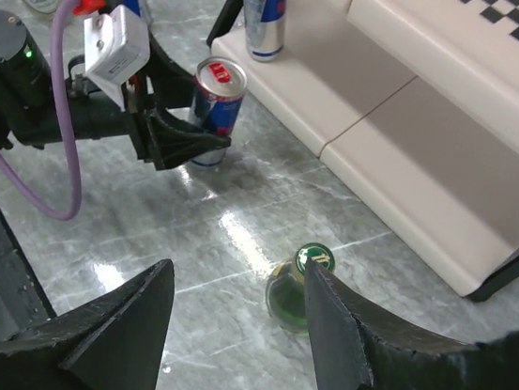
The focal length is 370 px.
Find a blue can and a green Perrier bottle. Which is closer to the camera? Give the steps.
Blue can: pixel (265, 14), depth ≈ 43.6 cm
Green Perrier bottle: pixel (285, 303), depth ≈ 30.3 cm
Depths: 30.3 < 43.6
Answer: green Perrier bottle
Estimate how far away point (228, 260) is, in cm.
43.5
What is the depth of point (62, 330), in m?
0.079
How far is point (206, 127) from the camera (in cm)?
38.9
